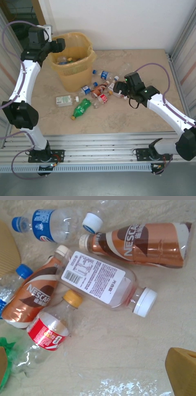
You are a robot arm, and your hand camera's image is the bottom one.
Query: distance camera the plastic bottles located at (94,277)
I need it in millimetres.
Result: roughly 245 millimetres
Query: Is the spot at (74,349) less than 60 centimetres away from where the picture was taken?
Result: yes
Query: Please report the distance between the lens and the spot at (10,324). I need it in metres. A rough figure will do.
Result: roughly 0.25 metres
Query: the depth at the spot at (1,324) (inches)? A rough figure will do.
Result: roughly 13 inches
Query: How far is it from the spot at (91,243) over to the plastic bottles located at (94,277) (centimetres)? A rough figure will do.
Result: roughly 6 centimetres
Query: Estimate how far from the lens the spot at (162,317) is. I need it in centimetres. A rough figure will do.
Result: roughly 25 centimetres
